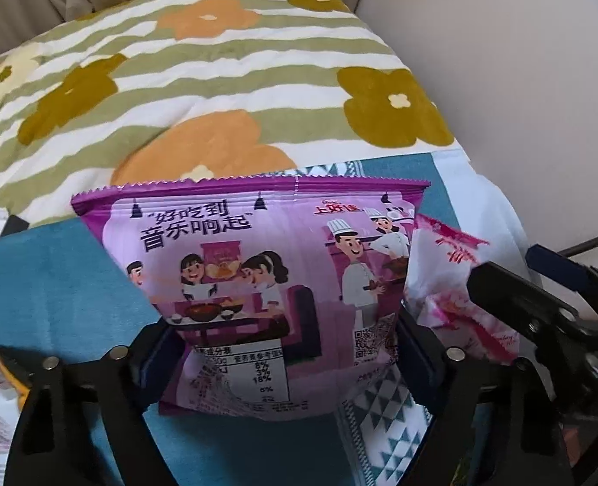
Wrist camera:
What depth does the camera see the teal cloth at column 63, row 284 at, in m? Tell me briefly.

It's about 0.114 m away.

Point to a purple snack bag.

column 254, row 284

